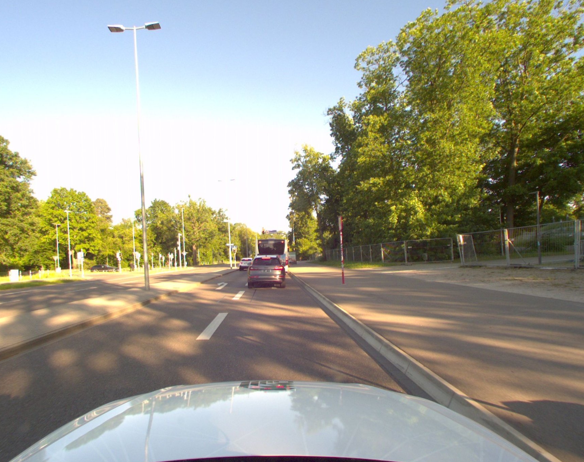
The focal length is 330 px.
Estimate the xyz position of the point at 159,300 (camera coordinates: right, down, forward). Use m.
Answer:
(-4.94, 2.54, 11.62)

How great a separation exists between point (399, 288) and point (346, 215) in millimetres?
31896

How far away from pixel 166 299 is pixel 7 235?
36.2 m

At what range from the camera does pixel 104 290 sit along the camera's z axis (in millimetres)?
16229

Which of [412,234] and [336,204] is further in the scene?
[336,204]

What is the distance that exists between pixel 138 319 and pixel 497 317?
7.98 meters

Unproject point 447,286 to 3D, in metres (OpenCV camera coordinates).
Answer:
(5.31, 1.91, 11.72)

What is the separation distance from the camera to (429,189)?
3741 cm

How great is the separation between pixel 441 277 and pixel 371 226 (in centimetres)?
2083

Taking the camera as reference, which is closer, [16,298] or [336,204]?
[16,298]

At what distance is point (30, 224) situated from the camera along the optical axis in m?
39.1

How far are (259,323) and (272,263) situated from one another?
8356mm

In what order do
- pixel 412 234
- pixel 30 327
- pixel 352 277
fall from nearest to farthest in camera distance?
pixel 30 327 → pixel 352 277 → pixel 412 234

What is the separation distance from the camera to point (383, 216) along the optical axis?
35.2 meters

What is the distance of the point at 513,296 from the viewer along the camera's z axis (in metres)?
8.88

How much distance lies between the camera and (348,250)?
47.8 metres

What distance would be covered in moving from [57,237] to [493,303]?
294 feet

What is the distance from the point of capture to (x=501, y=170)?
40771mm

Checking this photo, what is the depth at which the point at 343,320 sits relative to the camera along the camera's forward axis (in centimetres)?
783

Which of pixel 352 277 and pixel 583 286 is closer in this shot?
pixel 583 286

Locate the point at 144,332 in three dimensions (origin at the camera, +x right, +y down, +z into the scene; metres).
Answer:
(-3.12, 2.11, 6.54)

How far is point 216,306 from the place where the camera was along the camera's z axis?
10.3 meters

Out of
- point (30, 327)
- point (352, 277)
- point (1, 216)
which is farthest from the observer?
point (1, 216)
